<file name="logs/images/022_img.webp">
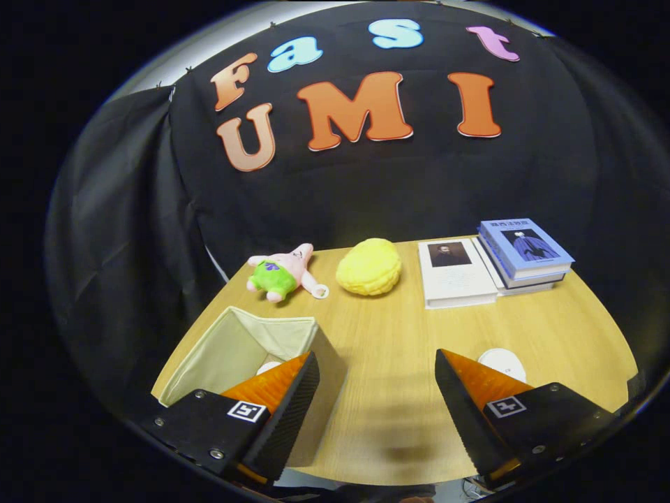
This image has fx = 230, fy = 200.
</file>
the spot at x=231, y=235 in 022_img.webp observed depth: 102.9 cm
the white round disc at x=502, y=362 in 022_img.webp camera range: 23.7 cm
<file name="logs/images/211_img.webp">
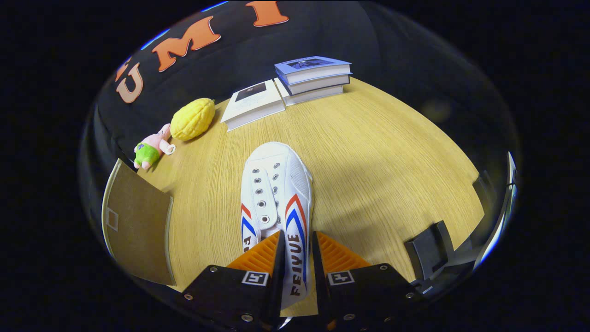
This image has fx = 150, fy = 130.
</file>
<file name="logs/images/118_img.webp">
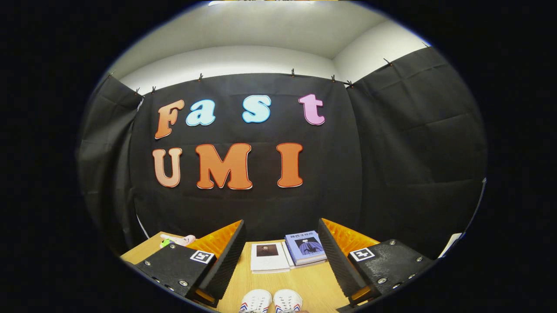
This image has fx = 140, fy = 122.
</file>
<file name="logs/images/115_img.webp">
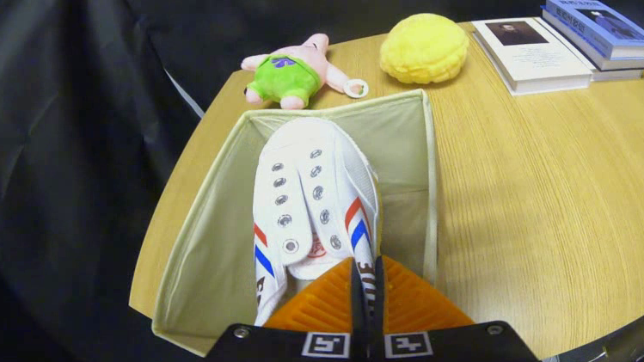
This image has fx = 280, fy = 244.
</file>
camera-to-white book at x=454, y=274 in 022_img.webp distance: 47.2 cm
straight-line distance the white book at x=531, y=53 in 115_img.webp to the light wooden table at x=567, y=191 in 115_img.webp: 30.5 cm
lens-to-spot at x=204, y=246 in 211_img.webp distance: 17.9 cm
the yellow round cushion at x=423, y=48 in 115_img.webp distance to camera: 36.9 cm
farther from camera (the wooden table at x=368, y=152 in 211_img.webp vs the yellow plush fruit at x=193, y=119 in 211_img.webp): The yellow plush fruit
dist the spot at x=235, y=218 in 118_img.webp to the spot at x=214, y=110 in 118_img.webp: 82.2 cm
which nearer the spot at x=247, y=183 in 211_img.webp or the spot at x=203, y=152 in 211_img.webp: The spot at x=247, y=183 in 211_img.webp
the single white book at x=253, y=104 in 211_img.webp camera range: 33.1 cm
